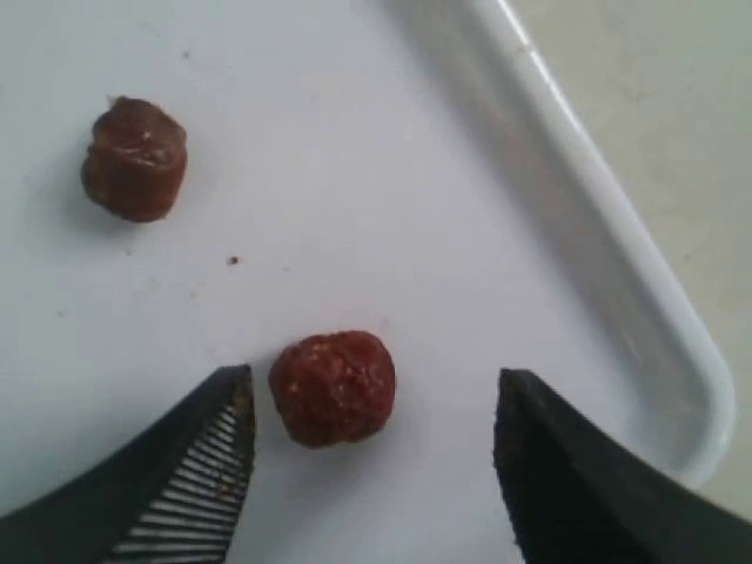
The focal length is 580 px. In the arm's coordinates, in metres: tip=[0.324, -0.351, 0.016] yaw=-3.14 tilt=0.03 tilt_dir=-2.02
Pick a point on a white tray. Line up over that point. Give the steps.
White tray: pixel (405, 185)
Going straight down, the gripper lands at: (380, 380)
Offset right in the picture ≈ 0.006 m
Offset up in the picture ≈ 0.042 m
Picture right, in the arm's axes = (cos(yaw), sin(yaw)) = (cos(-3.14), sin(-3.14)) = (-1.000, -0.002)
Picture up, in the arm's axes = (-sin(yaw), cos(yaw)) = (0.002, -1.000)
Move = offset right · picture right + offset up · picture up = 0.006 · (-1.000, -0.002) + 0.042 · (0.002, -1.000) = (-0.006, -0.042) m
Goal = tip + move = (0.324, -0.351) + (-0.006, -0.042) = (0.318, -0.393) m
Length of the move = √((-0.006)² + (-0.042)²) = 0.042 m
Lined up to begin with (within 0.02 m)? 0.042 ≥ 0.02, so no
